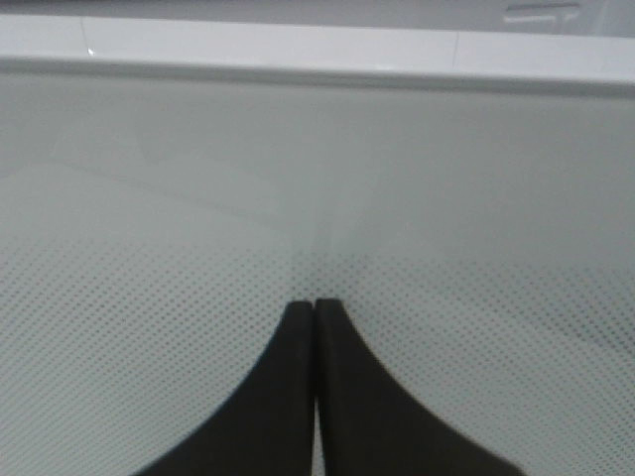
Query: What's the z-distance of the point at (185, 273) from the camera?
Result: 0.125m
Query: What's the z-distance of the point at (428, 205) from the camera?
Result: 0.116m
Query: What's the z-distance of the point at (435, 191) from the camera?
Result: 0.115m
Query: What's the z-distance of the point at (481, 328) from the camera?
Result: 0.121m
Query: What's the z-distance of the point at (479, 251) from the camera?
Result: 0.117m
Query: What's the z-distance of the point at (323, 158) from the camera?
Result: 0.115m
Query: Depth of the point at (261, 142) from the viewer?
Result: 0.116m
